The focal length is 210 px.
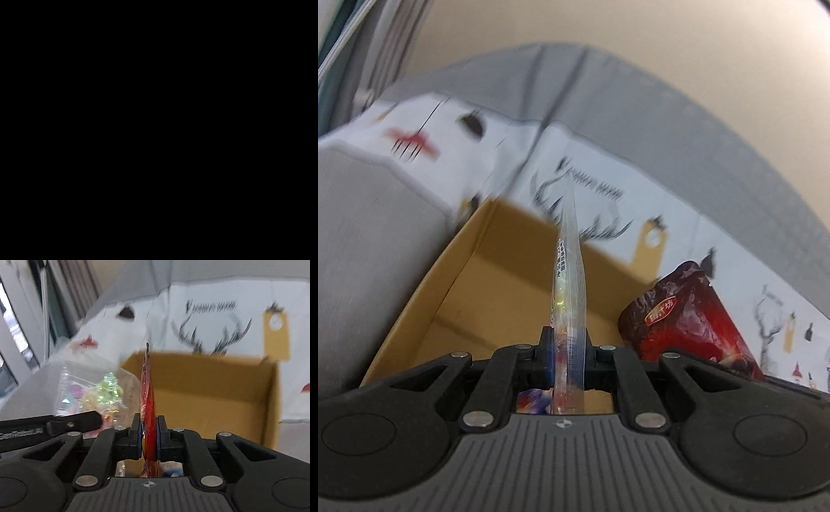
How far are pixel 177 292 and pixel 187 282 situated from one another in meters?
0.039

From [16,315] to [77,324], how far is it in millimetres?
388

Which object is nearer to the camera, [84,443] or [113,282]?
[84,443]

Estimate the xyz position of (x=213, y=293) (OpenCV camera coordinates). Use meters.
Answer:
(0.139, -0.218, 0.454)

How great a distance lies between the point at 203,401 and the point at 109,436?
1.122 ft

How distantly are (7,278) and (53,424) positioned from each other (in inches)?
41.36

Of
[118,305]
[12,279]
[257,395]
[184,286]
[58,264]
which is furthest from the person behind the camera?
[12,279]

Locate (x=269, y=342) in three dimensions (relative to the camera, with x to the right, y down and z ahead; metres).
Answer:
(0.243, -0.088, 0.395)

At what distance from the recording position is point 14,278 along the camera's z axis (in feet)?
2.550

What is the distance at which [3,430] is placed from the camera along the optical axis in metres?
0.111

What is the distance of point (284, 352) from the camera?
380mm

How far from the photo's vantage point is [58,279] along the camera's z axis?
0.671 metres

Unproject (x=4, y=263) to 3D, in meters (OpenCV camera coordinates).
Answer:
(-0.739, -0.583, 0.705)

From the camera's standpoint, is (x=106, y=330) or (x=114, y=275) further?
(x=114, y=275)

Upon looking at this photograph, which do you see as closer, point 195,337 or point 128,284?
point 195,337

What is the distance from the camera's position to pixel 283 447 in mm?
318

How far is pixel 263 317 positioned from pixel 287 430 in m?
0.243

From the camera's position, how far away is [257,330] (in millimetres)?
407

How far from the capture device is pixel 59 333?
32.29 inches

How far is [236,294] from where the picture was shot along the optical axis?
42.8cm

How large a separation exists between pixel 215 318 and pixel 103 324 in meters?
0.278

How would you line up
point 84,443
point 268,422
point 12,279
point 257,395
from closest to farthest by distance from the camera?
point 84,443
point 268,422
point 257,395
point 12,279

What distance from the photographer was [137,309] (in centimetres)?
54.8
